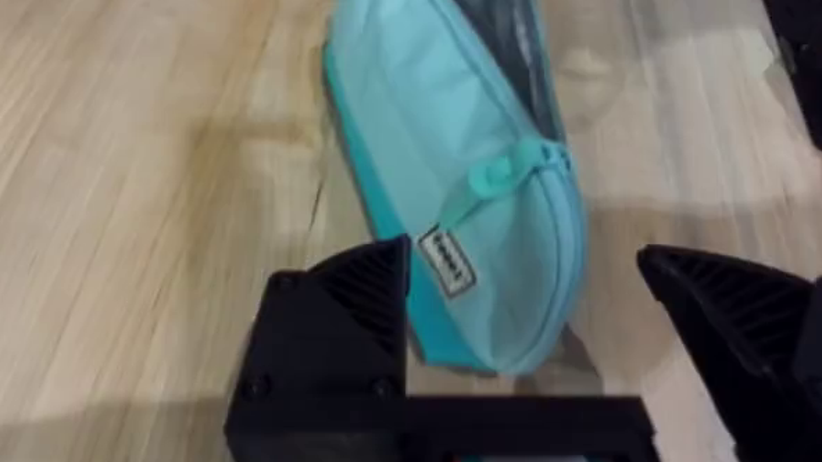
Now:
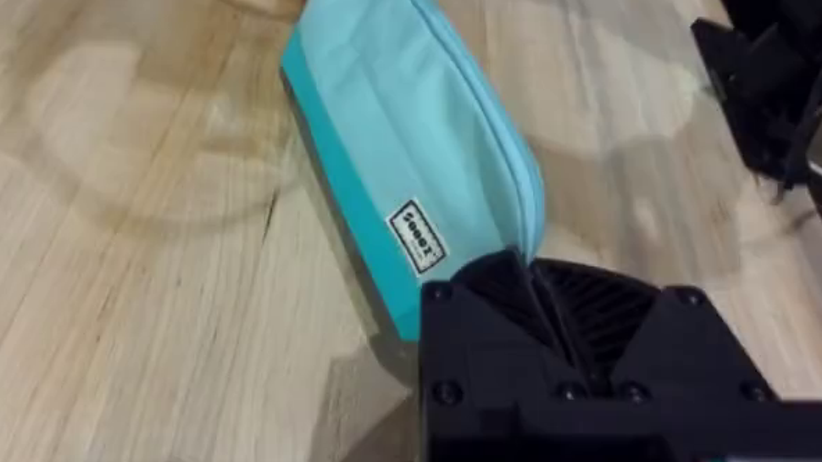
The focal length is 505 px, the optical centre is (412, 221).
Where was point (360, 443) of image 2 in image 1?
hidden
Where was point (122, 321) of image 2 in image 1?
[174, 312]
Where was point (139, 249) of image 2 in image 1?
[188, 239]
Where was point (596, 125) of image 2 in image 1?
[653, 102]
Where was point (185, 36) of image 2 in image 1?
[226, 14]
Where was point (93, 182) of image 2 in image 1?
[141, 170]
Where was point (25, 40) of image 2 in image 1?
[69, 23]
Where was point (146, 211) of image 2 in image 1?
[193, 200]
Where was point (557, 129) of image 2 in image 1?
[611, 107]
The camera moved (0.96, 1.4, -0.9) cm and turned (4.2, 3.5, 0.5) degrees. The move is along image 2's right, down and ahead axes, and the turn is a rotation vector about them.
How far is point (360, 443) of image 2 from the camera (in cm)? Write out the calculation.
In image 1: hidden, so can't triangulate
Estimated depth: about 23.3 cm
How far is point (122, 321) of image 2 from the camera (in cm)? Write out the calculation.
In image 1: (174, 312)
Lens distortion: small
With the camera's turn undone = (174, 312) rotated by (-4.2, -3.5, -0.5) degrees = (132, 357)
Shift in y = 357 - 321 = 36 px
Pixels from centre = 357 - 221 = 136 px
Depth = (focal length * move down - pixels from centre * move ahead) / shift = (505 * 1.4 - 136 * (-0.9)) / 36 = (707 - (-122.4)) / 36 = 829.4 / 36 = 23.0 cm
